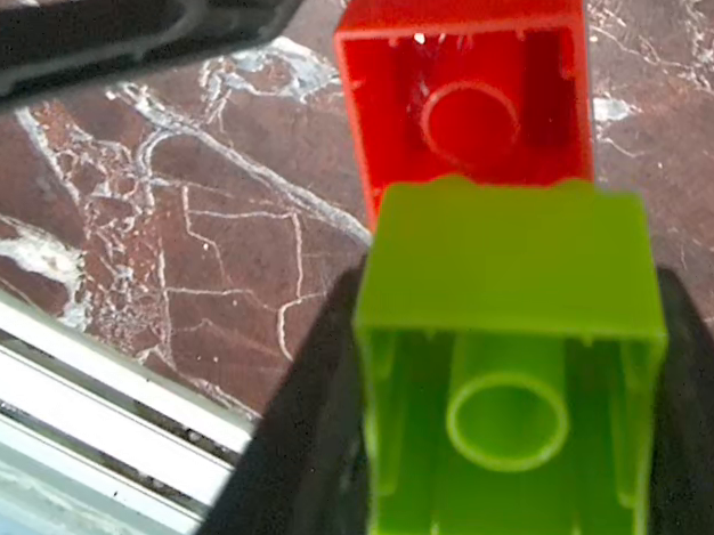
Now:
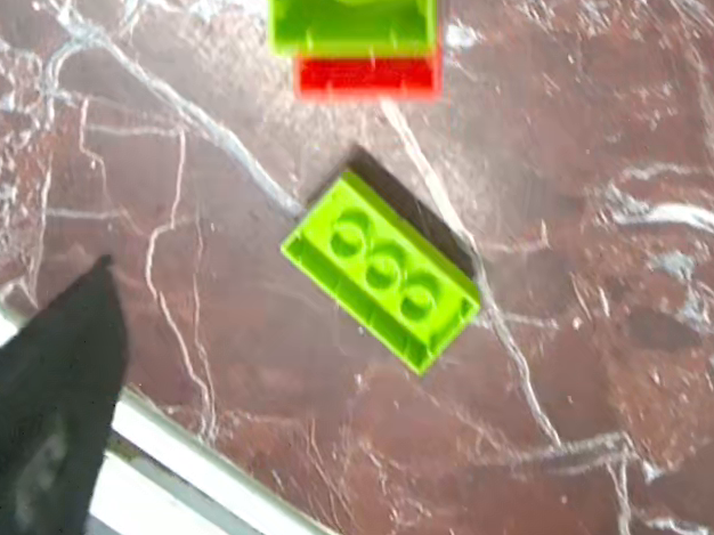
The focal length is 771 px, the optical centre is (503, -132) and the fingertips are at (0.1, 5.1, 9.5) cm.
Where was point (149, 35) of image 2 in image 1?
[241, 121]
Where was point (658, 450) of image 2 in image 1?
out of view
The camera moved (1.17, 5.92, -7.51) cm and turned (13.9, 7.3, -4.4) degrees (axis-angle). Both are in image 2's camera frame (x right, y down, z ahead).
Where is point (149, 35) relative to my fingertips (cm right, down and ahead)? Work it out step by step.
Same point in image 1: (241, 121)
Lens distortion: small
Corrected for the turn = (241, 121) rotated by (-13.9, -7.3, 4.4) degrees = (54, 345)
Disparity in y = 345 - 35 = 310 px
Pixels from centre = 345 - (-132) = 477 px
Depth = (focal length * move down - pixels from centre * move ahead) / disparity = (771 * 5.92 - 477 * (-7.51)) / 310 = (4564.32 - (-3582.27)) / 310 = 8146.59 / 310 = 26.3 cm
Right of the camera ~ -12.1 cm
Down from the camera ~ 5.3 cm
Offset = (right, down, depth) - fingertips = (-12.1, 5.3, 26.3) - (0.1, 5.1, 9.5) = (-12.2, 0.2, 16.8) cm
Between the fingers? no
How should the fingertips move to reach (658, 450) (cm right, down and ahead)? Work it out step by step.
Same point in image 1: out of view, so can't triangulate
Depth by eye ~ 28.8 cm
Right of the camera ~ 5.8 cm
Down from the camera ~ 20.3 cm
Offset = (right, down, depth) - fingertips = (5.8, 20.3, 28.8) - (0.1, 5.1, 9.5) = (5.7, 15.2, 19.3) cm
Between the fingers? no
